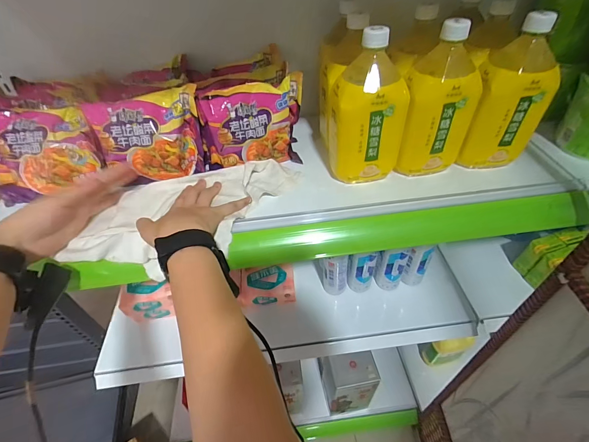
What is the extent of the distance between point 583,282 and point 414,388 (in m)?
0.90

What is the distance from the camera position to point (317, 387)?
1.17 metres

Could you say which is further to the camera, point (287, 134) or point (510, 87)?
point (287, 134)

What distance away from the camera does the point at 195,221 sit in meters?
0.35

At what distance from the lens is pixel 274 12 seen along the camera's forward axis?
668 mm

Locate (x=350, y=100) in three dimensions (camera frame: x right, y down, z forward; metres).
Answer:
(0.070, -0.150, 0.387)

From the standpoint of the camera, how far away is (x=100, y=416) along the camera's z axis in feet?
3.35

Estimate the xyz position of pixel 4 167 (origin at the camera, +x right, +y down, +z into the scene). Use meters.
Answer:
(-0.439, -0.081, 0.469)

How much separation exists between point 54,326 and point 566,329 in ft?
3.94

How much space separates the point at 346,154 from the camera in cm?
43.7

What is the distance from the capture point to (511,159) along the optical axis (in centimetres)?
45.5

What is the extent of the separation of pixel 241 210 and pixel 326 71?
0.24 metres

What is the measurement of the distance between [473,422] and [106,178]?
98.1 cm

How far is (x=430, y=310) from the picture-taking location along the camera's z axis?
80.2cm

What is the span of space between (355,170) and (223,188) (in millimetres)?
204

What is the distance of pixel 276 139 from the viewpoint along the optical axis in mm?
489

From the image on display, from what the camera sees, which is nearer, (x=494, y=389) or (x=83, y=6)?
(x=83, y=6)

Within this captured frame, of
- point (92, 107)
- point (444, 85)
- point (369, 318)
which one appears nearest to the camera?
point (444, 85)

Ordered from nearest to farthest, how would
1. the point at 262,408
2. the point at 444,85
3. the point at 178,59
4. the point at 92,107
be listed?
the point at 262,408
the point at 444,85
the point at 92,107
the point at 178,59

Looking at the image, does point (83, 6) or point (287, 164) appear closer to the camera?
point (287, 164)

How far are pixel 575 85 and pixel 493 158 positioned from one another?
176mm

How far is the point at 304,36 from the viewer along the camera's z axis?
26.32 inches

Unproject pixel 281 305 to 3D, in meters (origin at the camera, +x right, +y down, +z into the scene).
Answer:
(-0.032, 0.208, 0.763)
